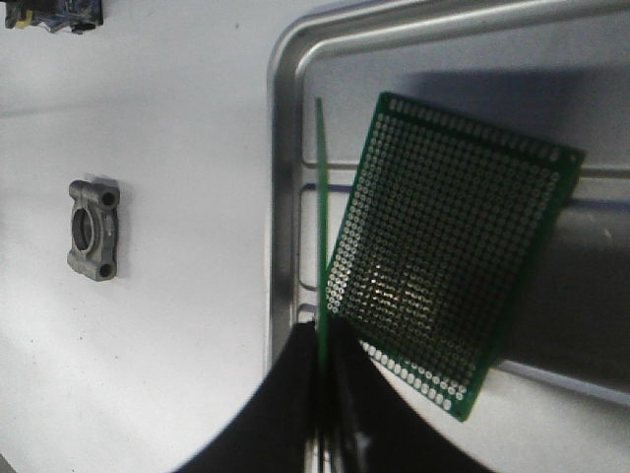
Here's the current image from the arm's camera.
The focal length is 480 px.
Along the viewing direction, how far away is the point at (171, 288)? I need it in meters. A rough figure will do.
Around 0.24 meters
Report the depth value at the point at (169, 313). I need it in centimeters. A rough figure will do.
Around 25 centimeters
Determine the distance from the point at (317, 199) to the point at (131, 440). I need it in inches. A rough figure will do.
Around 8 inches
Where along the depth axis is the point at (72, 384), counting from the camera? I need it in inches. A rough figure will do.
Around 13 inches
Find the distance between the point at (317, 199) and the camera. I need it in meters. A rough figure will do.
Around 0.17 meters
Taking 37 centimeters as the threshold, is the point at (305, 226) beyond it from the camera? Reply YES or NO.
NO
